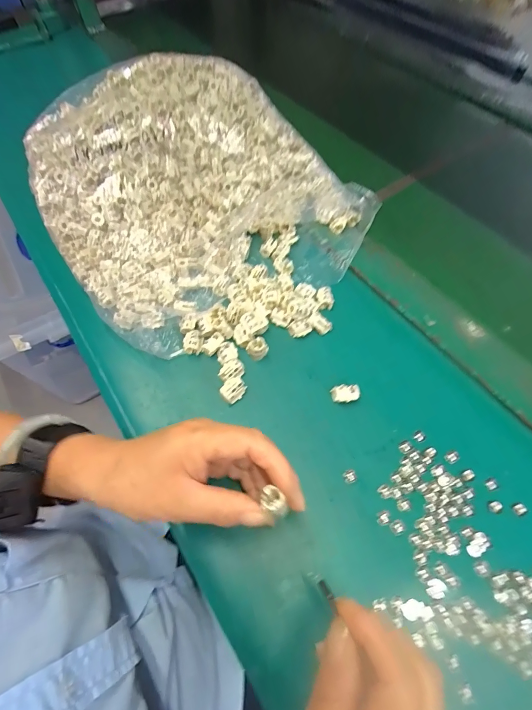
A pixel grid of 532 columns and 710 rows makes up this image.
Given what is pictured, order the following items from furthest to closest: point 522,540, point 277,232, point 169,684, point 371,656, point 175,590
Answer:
point 277,232 → point 175,590 → point 169,684 → point 522,540 → point 371,656

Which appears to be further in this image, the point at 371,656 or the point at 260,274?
the point at 260,274

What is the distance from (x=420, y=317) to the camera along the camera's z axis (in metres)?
0.379

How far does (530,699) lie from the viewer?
0.228m

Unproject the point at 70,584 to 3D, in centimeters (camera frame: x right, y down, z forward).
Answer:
(-13.4, 15.7, 24.3)

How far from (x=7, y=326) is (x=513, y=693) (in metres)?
1.011

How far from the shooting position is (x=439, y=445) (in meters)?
0.316

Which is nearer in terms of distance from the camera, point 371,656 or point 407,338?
point 371,656

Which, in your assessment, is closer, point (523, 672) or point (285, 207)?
point (523, 672)

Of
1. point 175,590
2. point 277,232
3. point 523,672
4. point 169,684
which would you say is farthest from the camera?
point 277,232

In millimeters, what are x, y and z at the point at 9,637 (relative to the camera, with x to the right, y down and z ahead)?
(-137, 151, 189)

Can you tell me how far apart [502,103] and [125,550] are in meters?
0.879

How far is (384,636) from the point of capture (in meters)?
0.163

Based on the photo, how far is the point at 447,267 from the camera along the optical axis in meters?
0.453

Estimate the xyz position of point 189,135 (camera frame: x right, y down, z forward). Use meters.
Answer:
(-0.100, -0.286, 0.463)

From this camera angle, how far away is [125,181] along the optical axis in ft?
1.370

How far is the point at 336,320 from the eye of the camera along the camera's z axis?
0.384 m

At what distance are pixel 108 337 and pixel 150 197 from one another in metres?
0.185

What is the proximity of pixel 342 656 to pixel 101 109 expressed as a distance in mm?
597

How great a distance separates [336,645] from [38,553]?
0.200 m

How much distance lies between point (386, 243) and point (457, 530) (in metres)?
0.334

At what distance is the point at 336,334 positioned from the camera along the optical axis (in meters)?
0.377

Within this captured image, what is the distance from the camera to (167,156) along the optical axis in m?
0.448
